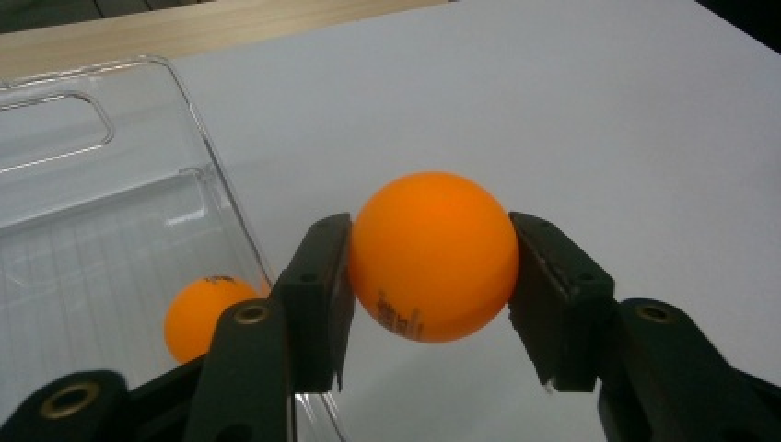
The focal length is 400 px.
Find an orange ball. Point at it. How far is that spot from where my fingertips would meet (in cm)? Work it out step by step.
Where the fingertips would meet: at (424, 247), depth ≈ 11.4 cm
Orange ball: at (212, 293), depth ≈ 16.0 cm
Forward = object depth - fingertip depth = 16.0 - 11.4 = 4.6 cm
Right of the fingertips ≈ -8.1 cm
Down from the fingertips ≈ 2.2 cm
Straight-line distance = √(forward² + right² + down²) = √(4.6² + (-8.1)² + 2.2²) = 9.6 cm
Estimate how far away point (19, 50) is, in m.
0.304
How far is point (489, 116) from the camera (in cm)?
30.5
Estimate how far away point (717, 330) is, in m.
0.231
